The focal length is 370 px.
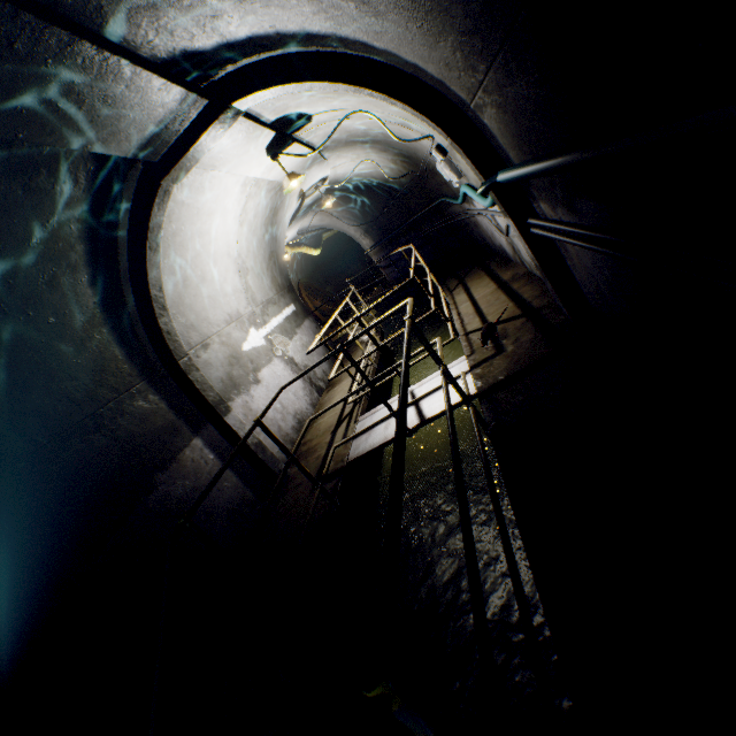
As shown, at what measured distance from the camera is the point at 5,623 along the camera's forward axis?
252 centimetres

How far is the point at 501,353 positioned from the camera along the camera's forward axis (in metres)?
4.25

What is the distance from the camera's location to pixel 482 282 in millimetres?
7074

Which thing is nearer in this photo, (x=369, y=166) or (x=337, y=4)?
(x=337, y=4)

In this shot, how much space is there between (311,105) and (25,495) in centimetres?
514

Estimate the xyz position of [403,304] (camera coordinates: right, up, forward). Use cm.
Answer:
(35, 63, 364)

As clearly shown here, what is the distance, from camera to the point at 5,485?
2.83 m

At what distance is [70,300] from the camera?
11.5ft

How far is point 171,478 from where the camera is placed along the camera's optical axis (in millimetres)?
4070

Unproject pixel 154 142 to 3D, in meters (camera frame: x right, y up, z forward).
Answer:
(-1.94, 2.05, 3.34)

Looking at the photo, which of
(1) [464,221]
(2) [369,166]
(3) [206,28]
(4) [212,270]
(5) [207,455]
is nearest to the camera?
(3) [206,28]

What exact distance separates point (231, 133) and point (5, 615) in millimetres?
4740

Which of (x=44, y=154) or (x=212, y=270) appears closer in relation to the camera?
(x=44, y=154)

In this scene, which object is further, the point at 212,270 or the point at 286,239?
the point at 286,239

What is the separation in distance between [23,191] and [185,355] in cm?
233

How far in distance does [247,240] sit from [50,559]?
576 cm

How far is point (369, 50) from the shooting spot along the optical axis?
2941mm

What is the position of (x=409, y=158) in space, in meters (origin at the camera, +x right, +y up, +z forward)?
(0.94, 4.68, 8.20)

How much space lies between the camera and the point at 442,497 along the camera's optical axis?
4477 mm

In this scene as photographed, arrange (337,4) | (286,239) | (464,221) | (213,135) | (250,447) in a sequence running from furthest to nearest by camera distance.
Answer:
(286,239) > (464,221) > (250,447) > (213,135) > (337,4)

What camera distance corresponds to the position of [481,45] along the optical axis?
1.97 metres

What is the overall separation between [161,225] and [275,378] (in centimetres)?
323

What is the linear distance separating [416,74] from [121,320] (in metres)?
3.86
